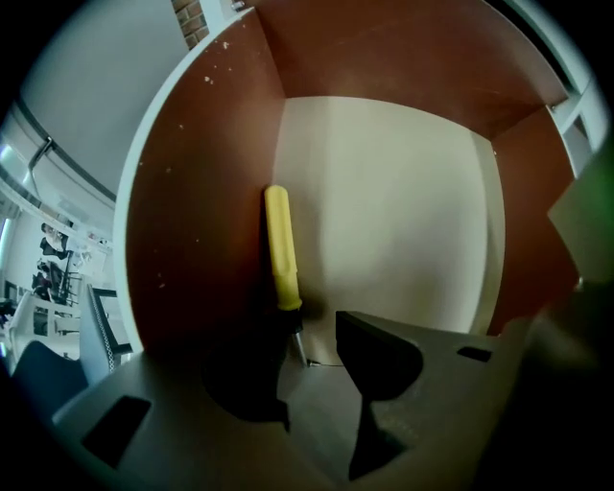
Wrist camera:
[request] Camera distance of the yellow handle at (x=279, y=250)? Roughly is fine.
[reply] 4 inches.
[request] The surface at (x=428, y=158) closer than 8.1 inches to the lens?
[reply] Yes.
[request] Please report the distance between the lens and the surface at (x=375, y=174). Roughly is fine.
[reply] 4 inches.
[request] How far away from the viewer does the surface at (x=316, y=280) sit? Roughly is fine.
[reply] 4 inches.
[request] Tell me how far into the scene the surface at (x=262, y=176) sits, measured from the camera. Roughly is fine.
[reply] 4 inches.
